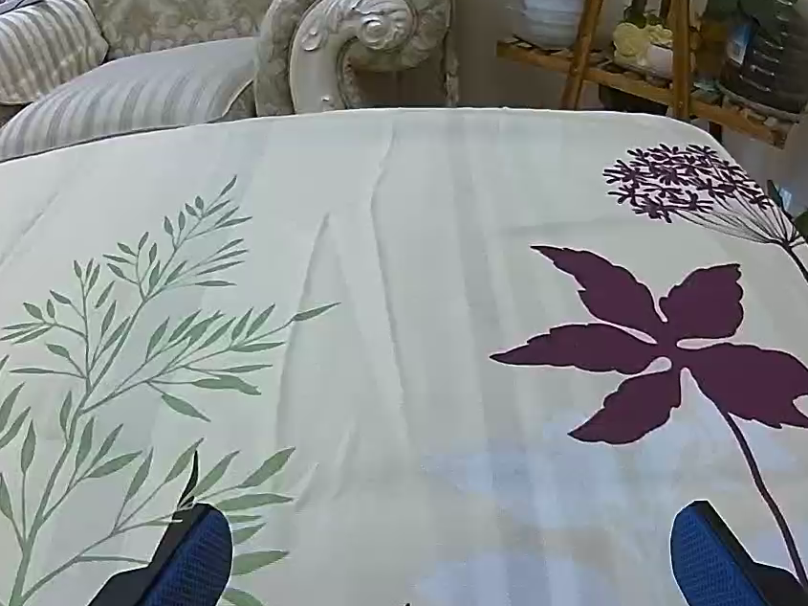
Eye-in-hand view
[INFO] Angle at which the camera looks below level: 39 degrees
